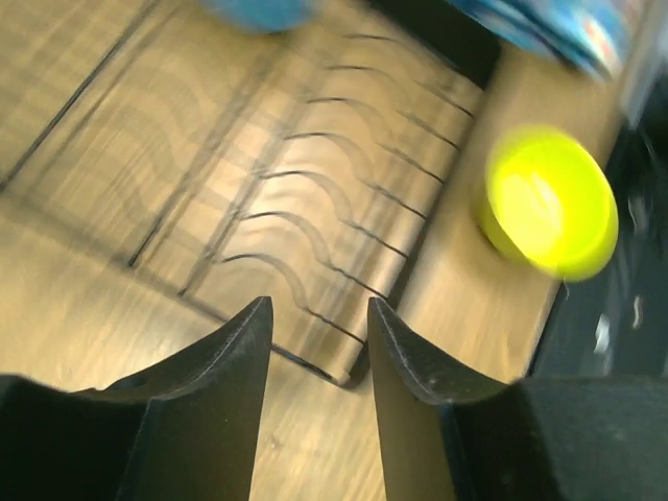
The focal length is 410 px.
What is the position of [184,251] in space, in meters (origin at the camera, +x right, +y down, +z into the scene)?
(-0.111, -0.003, 0.297)

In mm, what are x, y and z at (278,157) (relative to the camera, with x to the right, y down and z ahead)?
(-47, -78, 325)

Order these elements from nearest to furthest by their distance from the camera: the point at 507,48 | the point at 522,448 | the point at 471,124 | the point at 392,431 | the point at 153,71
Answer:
the point at 522,448 → the point at 392,431 → the point at 153,71 → the point at 471,124 → the point at 507,48

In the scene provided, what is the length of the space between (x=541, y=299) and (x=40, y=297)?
38.5cm

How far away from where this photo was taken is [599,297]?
0.364 m

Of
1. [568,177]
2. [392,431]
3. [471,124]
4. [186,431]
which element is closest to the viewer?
[186,431]

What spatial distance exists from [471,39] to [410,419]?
0.338m

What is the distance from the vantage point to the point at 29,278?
0.272 m

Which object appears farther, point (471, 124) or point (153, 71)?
point (471, 124)

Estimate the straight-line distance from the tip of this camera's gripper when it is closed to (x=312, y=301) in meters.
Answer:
0.162

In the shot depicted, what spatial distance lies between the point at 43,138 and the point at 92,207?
6.1 centimetres

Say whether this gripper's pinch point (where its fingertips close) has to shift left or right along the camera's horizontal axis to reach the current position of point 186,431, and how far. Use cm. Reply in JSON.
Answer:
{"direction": "left", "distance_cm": 1.8}

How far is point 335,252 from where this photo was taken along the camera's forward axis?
0.321 meters

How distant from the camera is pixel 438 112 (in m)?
0.365

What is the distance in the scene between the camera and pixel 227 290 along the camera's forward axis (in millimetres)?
298

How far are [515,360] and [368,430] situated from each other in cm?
13.5

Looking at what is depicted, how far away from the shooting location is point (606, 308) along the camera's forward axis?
363mm

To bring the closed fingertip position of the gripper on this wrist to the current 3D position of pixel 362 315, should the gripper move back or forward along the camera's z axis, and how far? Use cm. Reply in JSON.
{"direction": "forward", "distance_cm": 16.7}

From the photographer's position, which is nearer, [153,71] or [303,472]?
[303,472]

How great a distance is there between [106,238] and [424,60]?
301 mm

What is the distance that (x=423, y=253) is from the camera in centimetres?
33.7

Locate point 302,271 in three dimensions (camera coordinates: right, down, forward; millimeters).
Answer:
(-26, 12, 312)

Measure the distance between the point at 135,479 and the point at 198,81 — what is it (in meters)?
0.328

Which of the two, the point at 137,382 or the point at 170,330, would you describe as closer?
the point at 137,382

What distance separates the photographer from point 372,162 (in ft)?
1.124

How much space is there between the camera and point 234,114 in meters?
0.325

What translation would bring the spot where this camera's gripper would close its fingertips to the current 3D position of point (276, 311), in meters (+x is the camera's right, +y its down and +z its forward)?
(-0.039, 0.023, 0.154)
